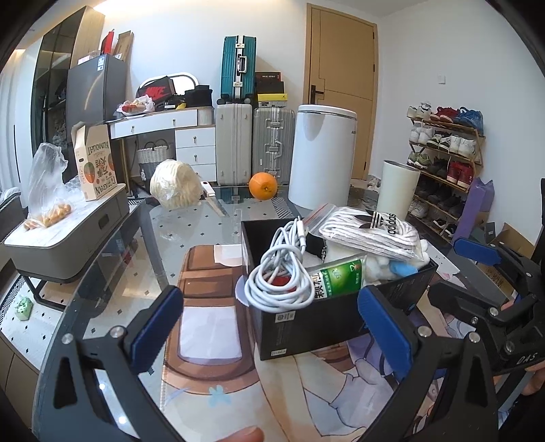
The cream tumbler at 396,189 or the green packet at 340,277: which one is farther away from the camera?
The cream tumbler.
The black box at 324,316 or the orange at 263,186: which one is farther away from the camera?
The orange.
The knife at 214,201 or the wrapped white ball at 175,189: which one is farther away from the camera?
The knife.
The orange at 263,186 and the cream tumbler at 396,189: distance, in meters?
My estimate is 0.279m.
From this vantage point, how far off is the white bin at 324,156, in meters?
It's 0.396m away.
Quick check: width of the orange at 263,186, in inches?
2.5in, roughly.
